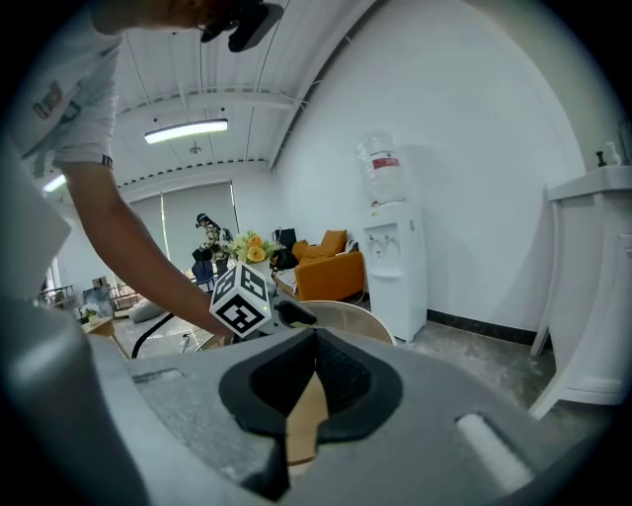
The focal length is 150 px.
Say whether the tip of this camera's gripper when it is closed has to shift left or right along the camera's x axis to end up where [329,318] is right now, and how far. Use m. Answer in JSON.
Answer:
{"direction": "right", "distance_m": 0.060}

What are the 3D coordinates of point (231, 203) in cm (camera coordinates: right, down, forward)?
(-203.6, -120.3, 316.3)

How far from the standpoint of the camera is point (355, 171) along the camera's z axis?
1297 mm

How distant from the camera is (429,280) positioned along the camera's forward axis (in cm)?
88.8

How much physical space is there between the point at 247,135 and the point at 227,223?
194.2 centimetres

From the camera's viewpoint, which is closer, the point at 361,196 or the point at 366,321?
the point at 366,321

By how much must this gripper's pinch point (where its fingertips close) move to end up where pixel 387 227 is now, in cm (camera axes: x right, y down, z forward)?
(40.1, -19.9, 68.0)

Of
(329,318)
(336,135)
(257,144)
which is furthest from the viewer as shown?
(257,144)

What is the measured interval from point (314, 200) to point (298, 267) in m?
1.25

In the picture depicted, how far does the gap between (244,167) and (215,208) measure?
1198 mm

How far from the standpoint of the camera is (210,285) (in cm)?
231.5

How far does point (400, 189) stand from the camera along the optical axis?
2.662ft

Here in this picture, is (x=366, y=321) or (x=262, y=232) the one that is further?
(x=262, y=232)

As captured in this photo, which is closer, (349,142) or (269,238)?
(349,142)

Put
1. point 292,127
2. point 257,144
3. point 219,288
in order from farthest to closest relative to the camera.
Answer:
1. point 257,144
2. point 292,127
3. point 219,288

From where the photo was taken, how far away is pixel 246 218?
3.25 meters

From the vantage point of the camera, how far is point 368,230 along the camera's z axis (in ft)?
2.96

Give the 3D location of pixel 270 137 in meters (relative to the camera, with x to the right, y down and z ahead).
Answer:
(-0.958, -2.351, 2.508)

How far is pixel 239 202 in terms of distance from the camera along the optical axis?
3172 mm

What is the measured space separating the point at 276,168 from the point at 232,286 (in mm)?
3830

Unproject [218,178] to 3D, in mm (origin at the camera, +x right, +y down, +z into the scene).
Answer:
(-2301, -1759, 2898)

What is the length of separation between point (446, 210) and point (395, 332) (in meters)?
0.83

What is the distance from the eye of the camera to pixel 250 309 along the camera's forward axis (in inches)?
7.13

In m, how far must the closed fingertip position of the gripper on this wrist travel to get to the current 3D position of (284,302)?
0.20

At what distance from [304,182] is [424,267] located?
2.05 m

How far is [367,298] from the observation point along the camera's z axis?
1.48m

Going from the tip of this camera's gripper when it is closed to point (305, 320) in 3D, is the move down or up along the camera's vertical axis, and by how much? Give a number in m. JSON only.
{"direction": "down", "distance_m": 0.088}
